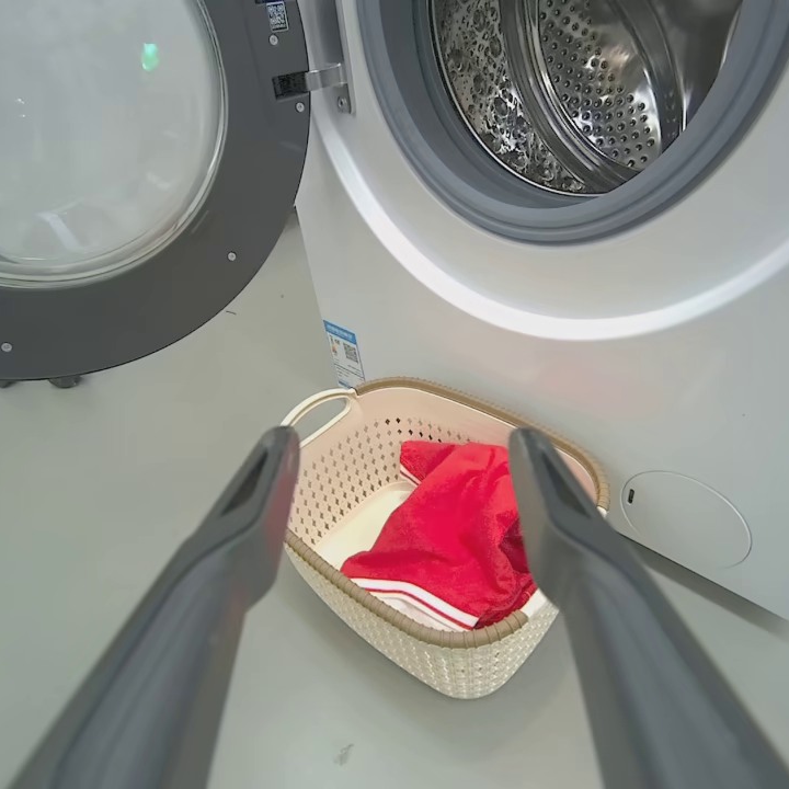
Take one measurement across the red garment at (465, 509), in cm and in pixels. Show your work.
Physical size ≈ 14.5 cm
Edge pixels: (431, 594), (491, 445)
Size in the image = √((491 - 431)² + (594 - 445)²) = 161 px
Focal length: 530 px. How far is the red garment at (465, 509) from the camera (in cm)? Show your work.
Depth = focal length × physical size / size in the image = 530 × 14.5 / 161 = 47.7 cm
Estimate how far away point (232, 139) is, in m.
0.44
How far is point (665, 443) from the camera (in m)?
0.42
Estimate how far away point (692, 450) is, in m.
0.41
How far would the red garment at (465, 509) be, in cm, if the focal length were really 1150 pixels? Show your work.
Depth = focal length × physical size / size in the image = 1150 × 14.5 / 161 = 103.6 cm
